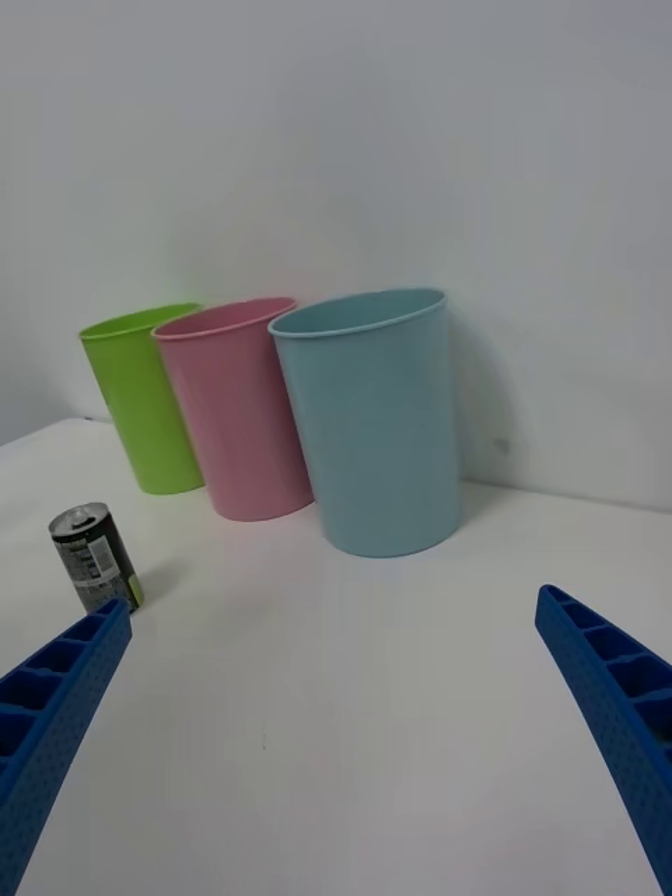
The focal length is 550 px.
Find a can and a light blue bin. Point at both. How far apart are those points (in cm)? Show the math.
Can: at (94, 557), depth ~ 47.8 cm
Light blue bin: at (375, 420), depth ~ 46.4 cm
Difference across the image ~ 27.1 cm
Depth difference = 47.8 - 46.4 = 1.4 cm
Total distance = sqrt(difference across the image**2 + depth difference**2) = sqrt(27.1**2 + 1.4**2) = 27.1 cm
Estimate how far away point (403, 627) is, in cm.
43.8
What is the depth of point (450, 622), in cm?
43.4
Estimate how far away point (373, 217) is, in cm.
55.3
